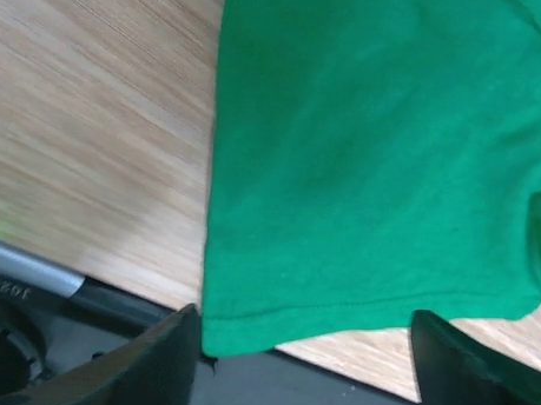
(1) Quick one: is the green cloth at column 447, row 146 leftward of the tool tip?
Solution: No
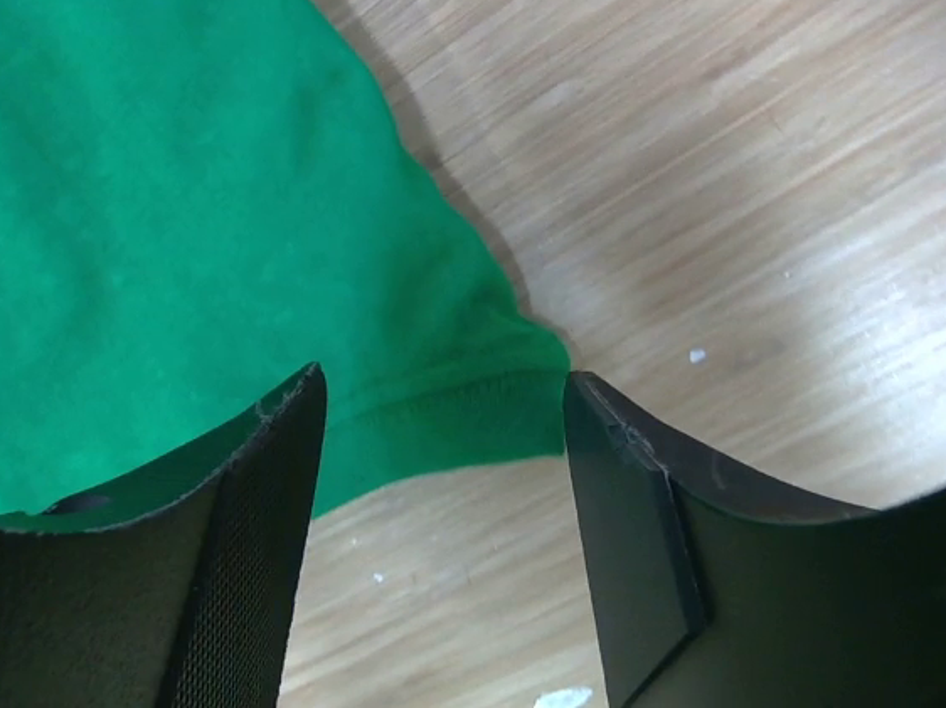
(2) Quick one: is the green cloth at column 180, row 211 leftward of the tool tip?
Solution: Yes
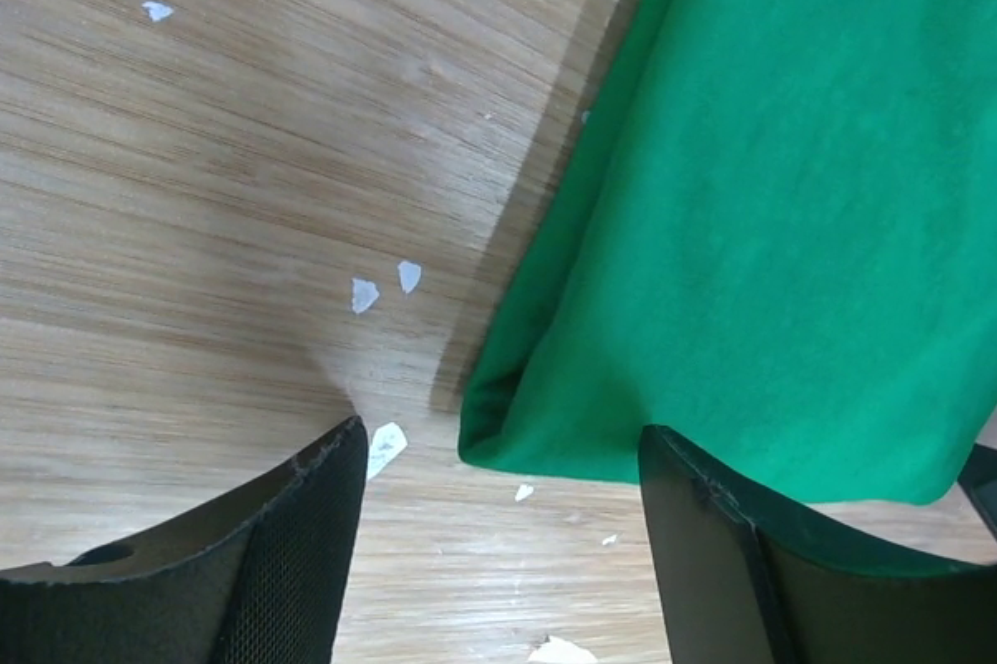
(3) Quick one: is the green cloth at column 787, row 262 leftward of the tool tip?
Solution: No
